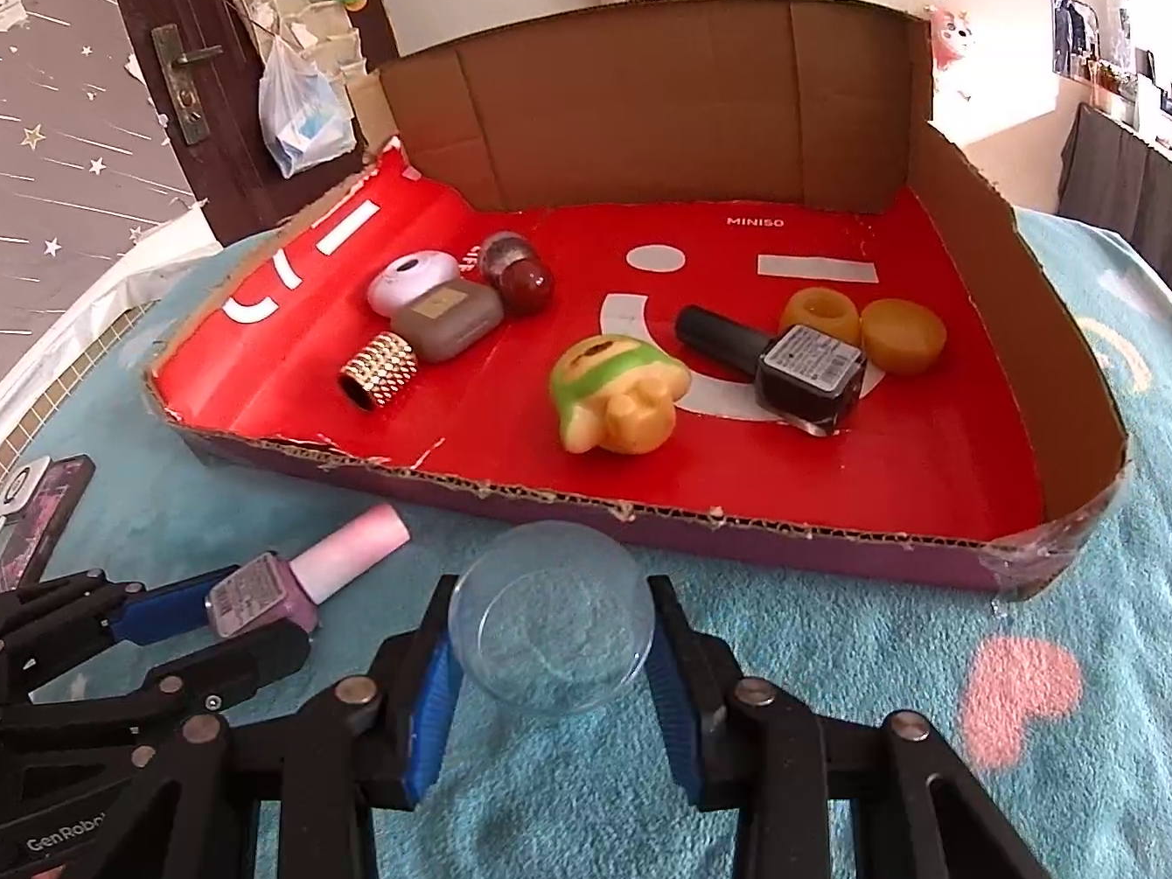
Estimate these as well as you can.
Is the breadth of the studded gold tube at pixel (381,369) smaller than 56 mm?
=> yes
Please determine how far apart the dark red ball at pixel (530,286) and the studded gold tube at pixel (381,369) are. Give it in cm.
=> ~7.9 cm
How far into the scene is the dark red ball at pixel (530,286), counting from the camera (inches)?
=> ~9.5 in
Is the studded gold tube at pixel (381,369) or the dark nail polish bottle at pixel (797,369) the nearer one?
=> the dark nail polish bottle
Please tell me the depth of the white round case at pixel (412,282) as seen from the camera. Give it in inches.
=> ~10.6 in
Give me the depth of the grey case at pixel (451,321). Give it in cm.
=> ~23.6 cm
